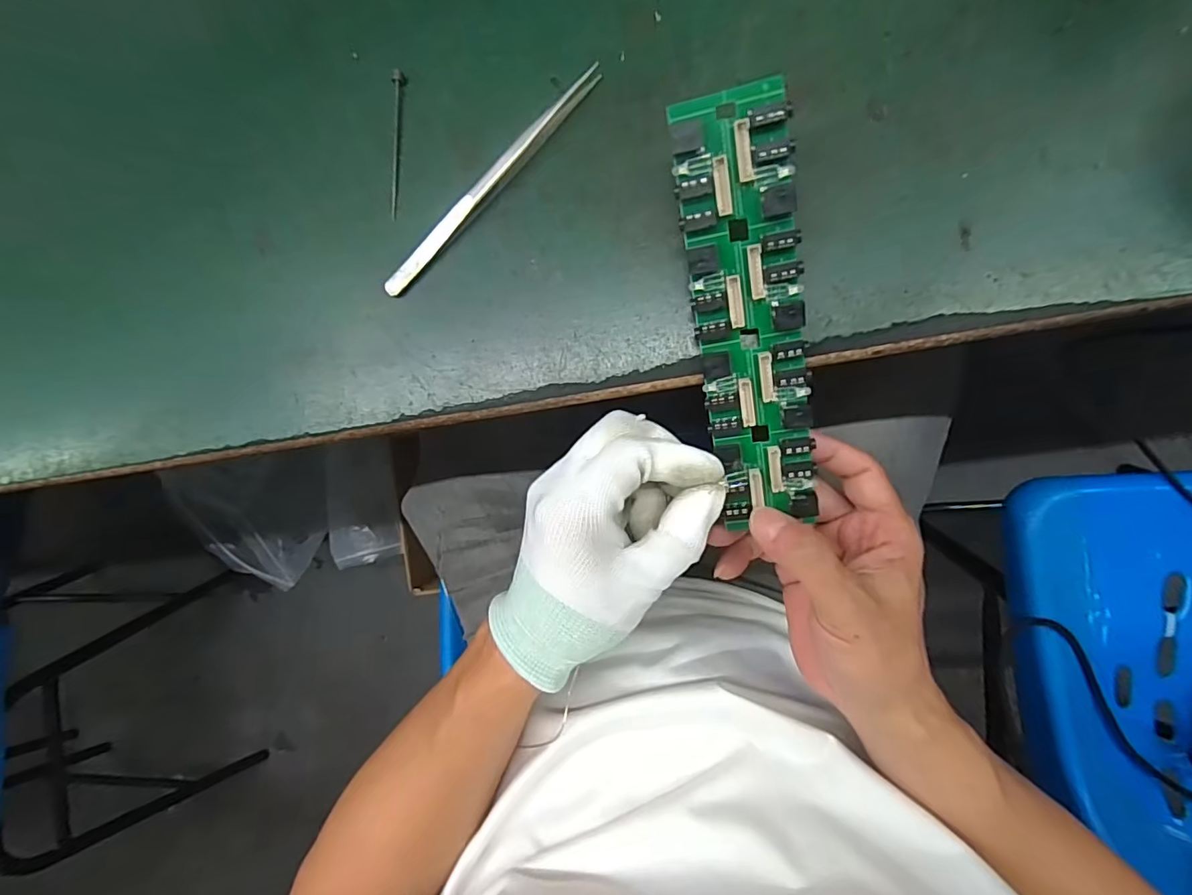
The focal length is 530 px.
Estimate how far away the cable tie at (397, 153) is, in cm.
25.3
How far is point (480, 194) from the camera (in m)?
0.239
